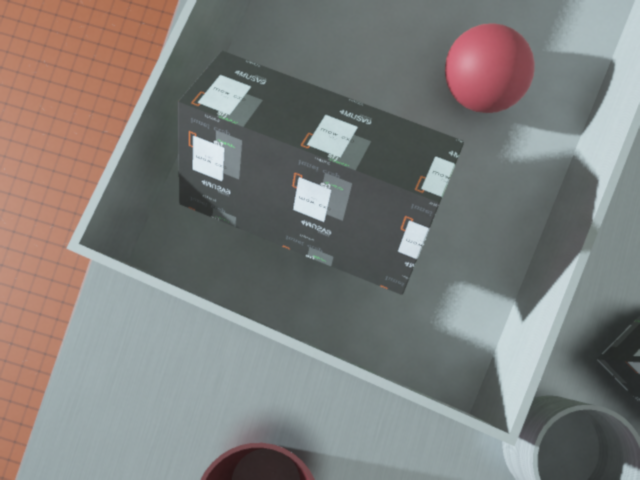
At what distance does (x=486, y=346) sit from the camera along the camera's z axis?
56.5 cm

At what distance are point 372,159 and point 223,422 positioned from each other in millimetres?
252

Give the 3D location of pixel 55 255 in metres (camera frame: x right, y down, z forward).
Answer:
(-0.430, 0.025, 1.190)

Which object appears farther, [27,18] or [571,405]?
[27,18]

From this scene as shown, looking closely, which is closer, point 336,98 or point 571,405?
point 336,98

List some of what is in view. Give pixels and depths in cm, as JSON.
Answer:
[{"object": "ball", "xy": [489, 68], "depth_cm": 52.8}]

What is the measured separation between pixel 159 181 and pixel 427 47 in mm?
241

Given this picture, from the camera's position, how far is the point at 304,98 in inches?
17.74

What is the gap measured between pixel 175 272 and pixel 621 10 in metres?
0.420

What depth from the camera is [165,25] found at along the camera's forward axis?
1243 mm

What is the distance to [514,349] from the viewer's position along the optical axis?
511 mm

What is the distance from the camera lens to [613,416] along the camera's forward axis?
48.5 centimetres

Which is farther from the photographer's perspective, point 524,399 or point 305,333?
point 305,333

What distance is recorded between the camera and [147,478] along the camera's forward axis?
0.554m

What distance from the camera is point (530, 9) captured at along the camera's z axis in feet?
1.973

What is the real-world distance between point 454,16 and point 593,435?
348mm

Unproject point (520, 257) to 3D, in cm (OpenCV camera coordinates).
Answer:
(15.7, 1.4, 57.4)

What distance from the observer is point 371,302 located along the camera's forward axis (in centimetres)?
56.9
